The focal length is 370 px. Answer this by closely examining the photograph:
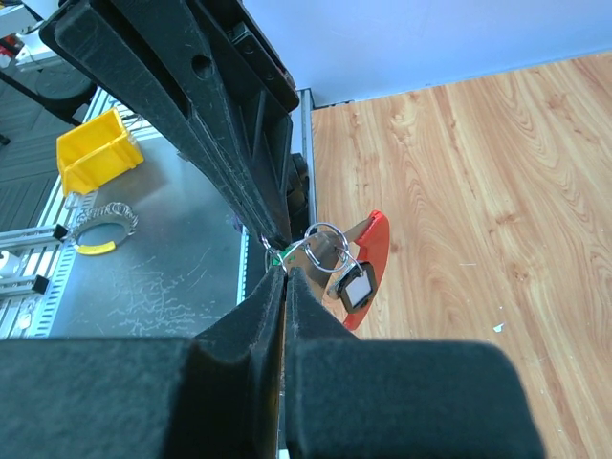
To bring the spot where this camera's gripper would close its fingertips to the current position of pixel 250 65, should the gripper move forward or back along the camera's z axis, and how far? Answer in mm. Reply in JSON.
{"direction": "forward", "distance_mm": 27}

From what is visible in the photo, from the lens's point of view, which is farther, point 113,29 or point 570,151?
point 570,151

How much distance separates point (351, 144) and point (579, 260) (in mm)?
397

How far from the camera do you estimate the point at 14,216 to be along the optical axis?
207.0cm

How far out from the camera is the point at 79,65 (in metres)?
0.15

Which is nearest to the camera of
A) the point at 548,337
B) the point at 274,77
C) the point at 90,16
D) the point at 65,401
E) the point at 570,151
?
the point at 65,401

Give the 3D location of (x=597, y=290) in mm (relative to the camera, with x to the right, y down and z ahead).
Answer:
(373, 80, 467)

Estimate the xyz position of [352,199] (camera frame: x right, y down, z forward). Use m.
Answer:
(0.083, -0.046, 0.627)

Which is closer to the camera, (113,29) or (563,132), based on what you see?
(113,29)

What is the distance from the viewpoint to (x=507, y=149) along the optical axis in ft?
2.00

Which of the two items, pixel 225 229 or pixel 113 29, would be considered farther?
pixel 225 229

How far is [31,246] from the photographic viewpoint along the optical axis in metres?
0.73

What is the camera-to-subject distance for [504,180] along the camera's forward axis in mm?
581

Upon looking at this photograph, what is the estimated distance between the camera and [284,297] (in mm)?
112

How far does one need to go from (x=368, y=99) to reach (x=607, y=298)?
516 millimetres

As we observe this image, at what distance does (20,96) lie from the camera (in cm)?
282.3

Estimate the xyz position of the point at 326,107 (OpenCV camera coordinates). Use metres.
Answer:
(0.051, -0.259, 0.806)

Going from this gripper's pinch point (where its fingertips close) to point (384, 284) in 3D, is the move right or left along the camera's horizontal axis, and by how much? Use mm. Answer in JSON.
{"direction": "right", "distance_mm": 124}

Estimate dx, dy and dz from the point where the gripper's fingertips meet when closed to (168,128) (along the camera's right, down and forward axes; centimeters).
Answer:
(-5.0, -6.1, 0.7)

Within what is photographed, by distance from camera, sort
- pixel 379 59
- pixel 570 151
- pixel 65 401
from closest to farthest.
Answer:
pixel 65 401
pixel 570 151
pixel 379 59

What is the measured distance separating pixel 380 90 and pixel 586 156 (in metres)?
0.41

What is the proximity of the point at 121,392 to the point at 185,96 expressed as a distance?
5.80 inches

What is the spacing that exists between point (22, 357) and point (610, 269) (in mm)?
614

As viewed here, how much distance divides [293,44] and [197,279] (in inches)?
18.93

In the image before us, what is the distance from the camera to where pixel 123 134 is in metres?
0.74

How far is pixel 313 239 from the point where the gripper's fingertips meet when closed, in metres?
0.02

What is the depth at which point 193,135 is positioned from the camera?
0.509 ft
